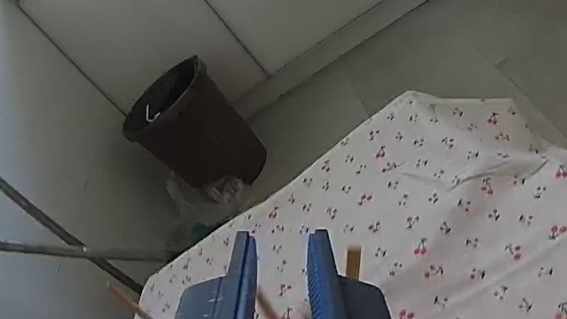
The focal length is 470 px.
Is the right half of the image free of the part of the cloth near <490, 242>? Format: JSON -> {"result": "no"}
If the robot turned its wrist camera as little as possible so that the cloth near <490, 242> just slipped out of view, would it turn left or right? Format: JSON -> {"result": "left"}
